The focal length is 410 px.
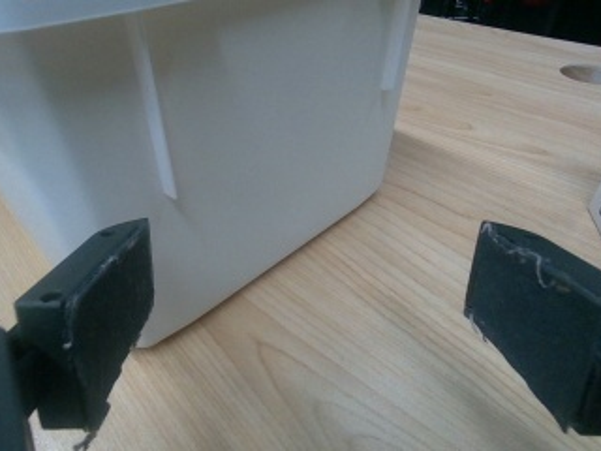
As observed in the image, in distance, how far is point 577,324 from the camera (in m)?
0.069

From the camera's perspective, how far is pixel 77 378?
63 millimetres

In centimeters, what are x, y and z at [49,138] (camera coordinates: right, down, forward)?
(-5.6, -1.9, 8.6)

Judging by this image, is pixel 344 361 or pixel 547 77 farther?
pixel 547 77

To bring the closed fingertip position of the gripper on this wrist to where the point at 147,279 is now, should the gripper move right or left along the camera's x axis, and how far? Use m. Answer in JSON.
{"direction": "left", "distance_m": 0.034}

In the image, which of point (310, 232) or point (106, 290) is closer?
point (106, 290)

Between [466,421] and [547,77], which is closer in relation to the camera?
[466,421]

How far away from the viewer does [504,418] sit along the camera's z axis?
138 millimetres

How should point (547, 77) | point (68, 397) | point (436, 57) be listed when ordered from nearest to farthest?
1. point (68, 397)
2. point (547, 77)
3. point (436, 57)

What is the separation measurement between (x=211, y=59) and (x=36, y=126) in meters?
0.045

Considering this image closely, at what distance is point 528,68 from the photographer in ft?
1.259

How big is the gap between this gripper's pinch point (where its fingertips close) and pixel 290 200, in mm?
55

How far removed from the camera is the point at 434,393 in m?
0.143

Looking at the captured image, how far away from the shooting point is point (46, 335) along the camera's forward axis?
6.0cm

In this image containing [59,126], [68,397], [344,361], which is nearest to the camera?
[68,397]

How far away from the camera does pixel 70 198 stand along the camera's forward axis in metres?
0.098

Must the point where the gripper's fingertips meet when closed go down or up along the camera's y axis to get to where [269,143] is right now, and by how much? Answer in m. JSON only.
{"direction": "up", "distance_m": 0.034}

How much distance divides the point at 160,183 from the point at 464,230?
156mm

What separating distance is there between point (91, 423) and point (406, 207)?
0.187 meters

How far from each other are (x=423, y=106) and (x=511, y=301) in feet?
0.870

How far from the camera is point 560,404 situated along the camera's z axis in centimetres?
7.3

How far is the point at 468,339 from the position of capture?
0.160 metres

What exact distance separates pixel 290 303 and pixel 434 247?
7.7cm

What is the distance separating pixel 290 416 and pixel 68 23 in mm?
125

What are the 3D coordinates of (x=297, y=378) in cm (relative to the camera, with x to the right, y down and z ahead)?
(-0.1, 5.4, 14.5)

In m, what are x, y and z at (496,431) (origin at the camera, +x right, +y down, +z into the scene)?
(0.062, 0.066, 0.134)

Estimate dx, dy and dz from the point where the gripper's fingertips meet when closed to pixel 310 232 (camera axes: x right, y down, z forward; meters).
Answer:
(0.004, -0.003, 0.078)
